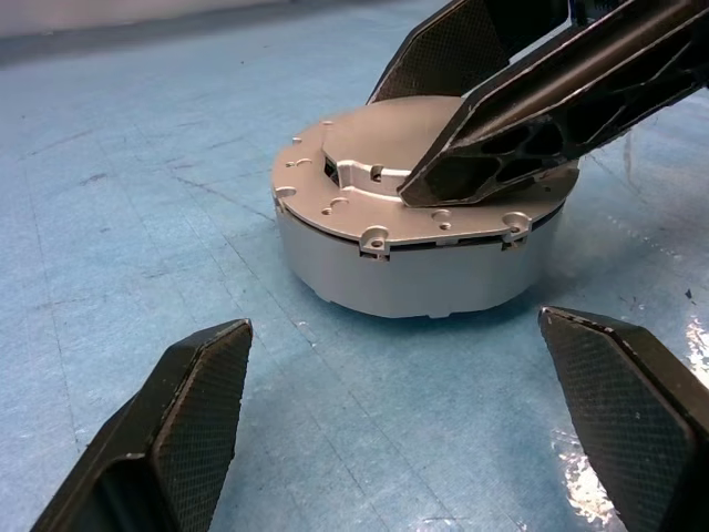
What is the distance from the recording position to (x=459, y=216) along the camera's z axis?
0.357 feet

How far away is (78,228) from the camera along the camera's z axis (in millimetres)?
182

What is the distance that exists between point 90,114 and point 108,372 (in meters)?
0.23

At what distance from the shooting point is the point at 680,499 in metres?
0.06

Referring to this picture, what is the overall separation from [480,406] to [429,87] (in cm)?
10.8

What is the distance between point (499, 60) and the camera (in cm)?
15.0

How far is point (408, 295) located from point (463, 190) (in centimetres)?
3.1

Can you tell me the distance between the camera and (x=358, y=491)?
0.323 feet

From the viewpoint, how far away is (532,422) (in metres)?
0.11

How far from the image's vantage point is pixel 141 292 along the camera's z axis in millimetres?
151

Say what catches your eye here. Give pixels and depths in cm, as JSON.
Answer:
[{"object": "motor housing", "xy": [411, 277], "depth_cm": 11.4}]

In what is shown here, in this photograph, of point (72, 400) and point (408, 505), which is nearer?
point (408, 505)

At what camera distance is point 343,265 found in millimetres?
116

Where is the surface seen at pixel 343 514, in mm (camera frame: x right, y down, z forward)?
(-3, 54, 94)

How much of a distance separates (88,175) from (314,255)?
165 millimetres

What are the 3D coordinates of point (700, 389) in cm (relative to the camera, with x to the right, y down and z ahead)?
(5.1, 1.8, 6.3)

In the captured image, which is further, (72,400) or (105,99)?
(105,99)

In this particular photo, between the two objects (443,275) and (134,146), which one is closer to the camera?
(443,275)
